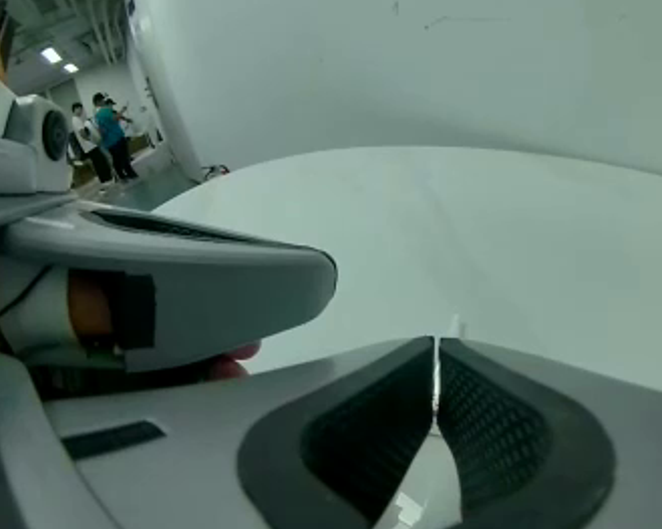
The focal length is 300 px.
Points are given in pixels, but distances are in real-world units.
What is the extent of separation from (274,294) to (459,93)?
0.403 meters

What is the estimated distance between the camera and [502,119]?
32.6cm

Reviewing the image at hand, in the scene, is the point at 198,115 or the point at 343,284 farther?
the point at 198,115

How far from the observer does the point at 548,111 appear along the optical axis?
26.5cm

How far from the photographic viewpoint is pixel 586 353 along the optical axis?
0.138 metres

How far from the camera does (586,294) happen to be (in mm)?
161

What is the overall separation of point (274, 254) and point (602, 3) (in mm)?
368

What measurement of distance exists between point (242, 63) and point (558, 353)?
44.28 inches

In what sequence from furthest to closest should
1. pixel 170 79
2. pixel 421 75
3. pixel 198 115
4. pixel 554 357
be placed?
pixel 170 79 → pixel 198 115 → pixel 421 75 → pixel 554 357

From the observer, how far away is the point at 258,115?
39.44 inches

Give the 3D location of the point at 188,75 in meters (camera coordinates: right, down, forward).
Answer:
(-0.907, -1.021, 1.601)

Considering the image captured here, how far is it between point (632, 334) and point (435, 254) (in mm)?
162

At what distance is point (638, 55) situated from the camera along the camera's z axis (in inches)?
5.68

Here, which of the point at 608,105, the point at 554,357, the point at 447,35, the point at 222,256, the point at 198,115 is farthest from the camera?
the point at 198,115

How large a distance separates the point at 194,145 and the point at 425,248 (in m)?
2.606

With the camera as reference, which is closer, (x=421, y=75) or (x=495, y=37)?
(x=495, y=37)

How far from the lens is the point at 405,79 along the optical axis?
1.380 ft

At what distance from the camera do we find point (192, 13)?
1.095 meters

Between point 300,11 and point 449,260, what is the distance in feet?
2.055

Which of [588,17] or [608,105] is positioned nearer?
[588,17]

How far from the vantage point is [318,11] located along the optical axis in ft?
1.594

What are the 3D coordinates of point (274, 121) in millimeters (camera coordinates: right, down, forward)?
(-196, -432, 918)

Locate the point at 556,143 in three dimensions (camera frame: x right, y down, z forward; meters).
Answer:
(0.272, -0.143, 0.281)
